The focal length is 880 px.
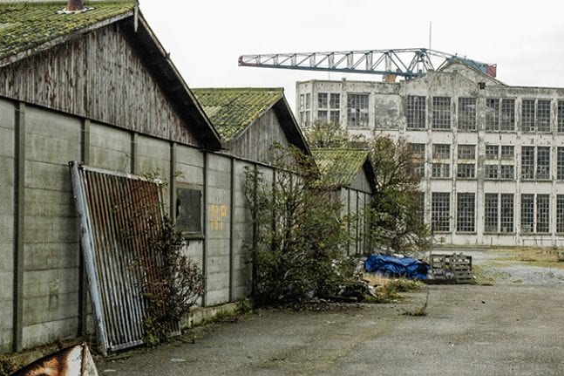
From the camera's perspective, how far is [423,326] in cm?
1487

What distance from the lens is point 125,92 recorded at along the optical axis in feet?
41.7

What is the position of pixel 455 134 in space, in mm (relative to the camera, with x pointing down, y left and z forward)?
(-4139, -13526, 68414)

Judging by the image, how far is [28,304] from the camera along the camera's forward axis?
32.8 feet

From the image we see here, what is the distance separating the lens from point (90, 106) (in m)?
11.6

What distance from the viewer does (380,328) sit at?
575 inches

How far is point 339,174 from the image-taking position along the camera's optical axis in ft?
103

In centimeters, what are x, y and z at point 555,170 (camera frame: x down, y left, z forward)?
(-137, -2160, 6915)

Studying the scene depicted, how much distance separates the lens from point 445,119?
2705 inches

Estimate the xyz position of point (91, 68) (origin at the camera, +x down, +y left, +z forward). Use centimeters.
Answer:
(-158, 252, 1162)

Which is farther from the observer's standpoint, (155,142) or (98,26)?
(155,142)

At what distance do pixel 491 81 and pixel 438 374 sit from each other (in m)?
62.1

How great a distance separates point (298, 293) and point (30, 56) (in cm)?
1002

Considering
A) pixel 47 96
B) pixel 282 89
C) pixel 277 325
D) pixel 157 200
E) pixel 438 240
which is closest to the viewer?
pixel 47 96

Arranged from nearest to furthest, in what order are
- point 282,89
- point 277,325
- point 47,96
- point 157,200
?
point 47,96, point 157,200, point 277,325, point 282,89

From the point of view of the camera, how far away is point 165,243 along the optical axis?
12465mm

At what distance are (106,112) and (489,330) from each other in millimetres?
7199

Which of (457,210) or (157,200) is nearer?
(157,200)

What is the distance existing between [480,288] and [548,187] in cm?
4734

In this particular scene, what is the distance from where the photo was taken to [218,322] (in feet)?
50.8

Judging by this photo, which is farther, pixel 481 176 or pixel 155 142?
pixel 481 176

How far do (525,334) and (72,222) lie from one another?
7377 millimetres

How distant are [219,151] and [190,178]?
1.33 metres
